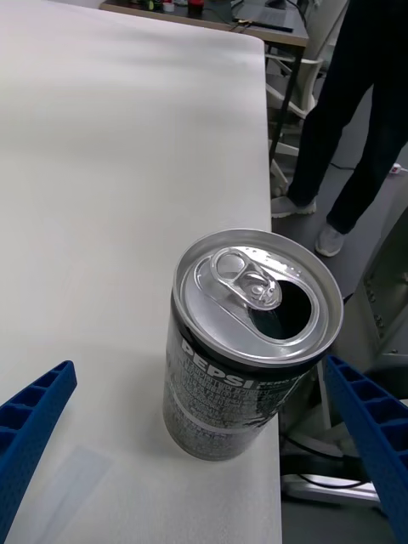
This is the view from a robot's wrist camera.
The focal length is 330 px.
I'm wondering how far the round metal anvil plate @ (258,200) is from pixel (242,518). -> I'd need a view that shows the round metal anvil plate, and this one doesn't.
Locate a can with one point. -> (252,340)
